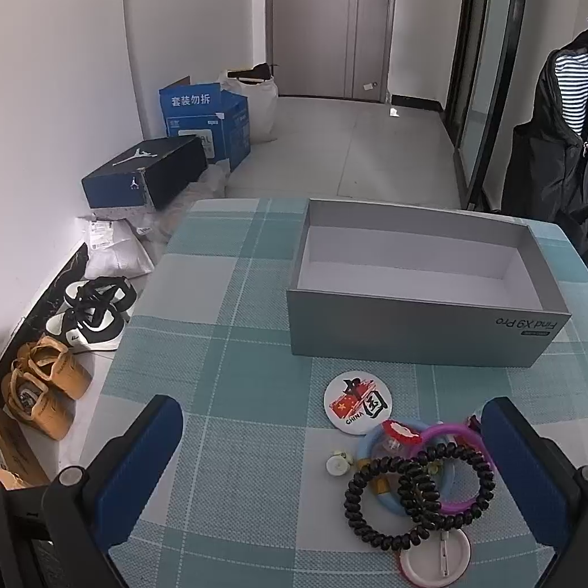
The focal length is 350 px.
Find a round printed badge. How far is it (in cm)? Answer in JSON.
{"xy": [357, 398], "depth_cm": 21.0}
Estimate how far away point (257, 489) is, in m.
0.17
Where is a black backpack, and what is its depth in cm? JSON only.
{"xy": [568, 178], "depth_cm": 41.7}
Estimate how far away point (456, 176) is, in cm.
136.4
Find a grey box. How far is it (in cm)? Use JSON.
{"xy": [385, 283], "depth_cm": 28.1}
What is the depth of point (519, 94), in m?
0.74
